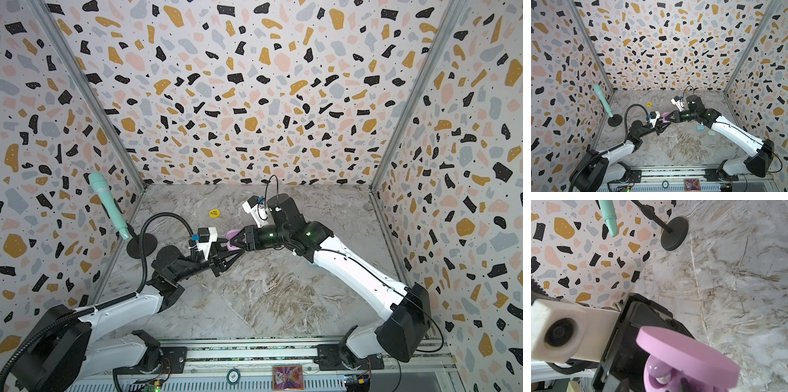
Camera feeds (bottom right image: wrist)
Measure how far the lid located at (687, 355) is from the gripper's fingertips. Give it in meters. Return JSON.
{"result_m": 0.04}

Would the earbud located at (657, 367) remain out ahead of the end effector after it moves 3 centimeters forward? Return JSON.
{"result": false}

